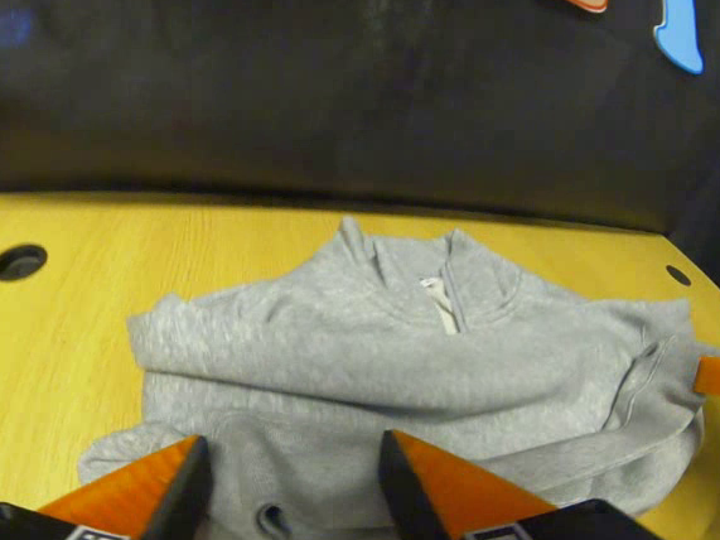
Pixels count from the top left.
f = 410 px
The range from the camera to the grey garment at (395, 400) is 7.2 inches.
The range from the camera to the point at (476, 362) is 8.8 inches.
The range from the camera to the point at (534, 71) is 14.2 inches.
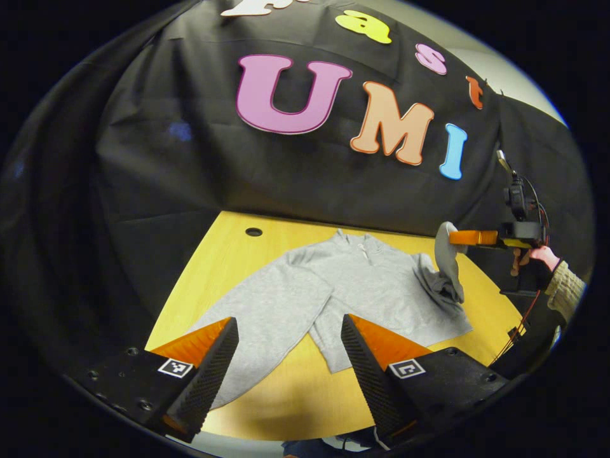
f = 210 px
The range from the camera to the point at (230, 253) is 20.1 inches.
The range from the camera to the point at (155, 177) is 19.3 inches.
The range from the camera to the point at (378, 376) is 2.6 inches.
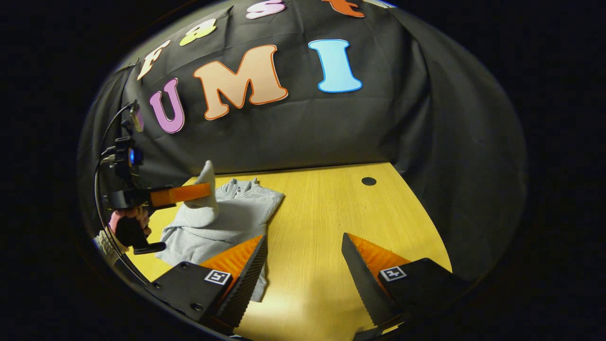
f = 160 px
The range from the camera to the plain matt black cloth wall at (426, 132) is 20.5 inches.
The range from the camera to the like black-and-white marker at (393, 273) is 2.4 inches.
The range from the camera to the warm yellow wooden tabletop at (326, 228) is 15.5 inches.
